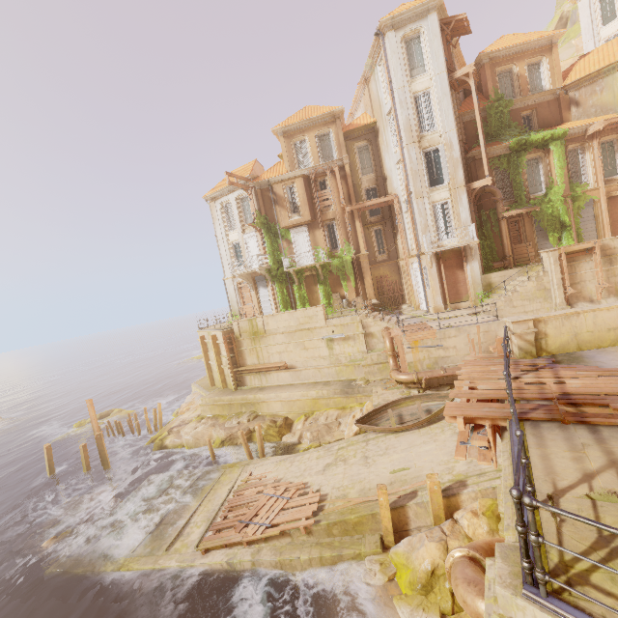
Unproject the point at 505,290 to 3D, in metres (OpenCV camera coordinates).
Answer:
(12.43, -1.19, 19.55)

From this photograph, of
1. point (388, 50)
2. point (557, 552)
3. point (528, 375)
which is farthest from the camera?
point (388, 50)

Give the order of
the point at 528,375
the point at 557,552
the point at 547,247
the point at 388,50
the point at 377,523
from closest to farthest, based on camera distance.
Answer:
the point at 557,552
the point at 528,375
the point at 377,523
the point at 388,50
the point at 547,247

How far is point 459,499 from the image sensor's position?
10.7m

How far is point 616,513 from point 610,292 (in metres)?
21.1

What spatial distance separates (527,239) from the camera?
23.4 metres

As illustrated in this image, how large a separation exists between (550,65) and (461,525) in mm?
32932

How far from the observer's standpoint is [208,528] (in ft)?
46.3

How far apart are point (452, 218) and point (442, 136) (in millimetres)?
5642

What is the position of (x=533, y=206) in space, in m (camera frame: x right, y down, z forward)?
(16.09, -7.37, 22.14)

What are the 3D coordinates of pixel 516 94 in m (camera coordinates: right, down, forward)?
(16.68, -17.31, 24.89)

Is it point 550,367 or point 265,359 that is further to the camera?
point 265,359

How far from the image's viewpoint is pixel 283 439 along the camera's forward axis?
21391 mm

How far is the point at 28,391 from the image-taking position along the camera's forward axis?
73938 mm

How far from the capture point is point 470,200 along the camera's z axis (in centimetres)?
2208

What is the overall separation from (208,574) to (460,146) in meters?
29.7

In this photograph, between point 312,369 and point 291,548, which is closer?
point 291,548

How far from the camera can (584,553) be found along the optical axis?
319cm

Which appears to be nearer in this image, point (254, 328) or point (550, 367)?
point (550, 367)

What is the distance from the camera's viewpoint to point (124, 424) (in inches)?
1309

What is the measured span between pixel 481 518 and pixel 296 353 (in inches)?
628

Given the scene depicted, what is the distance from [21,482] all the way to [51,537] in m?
13.8

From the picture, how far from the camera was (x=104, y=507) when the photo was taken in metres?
18.3
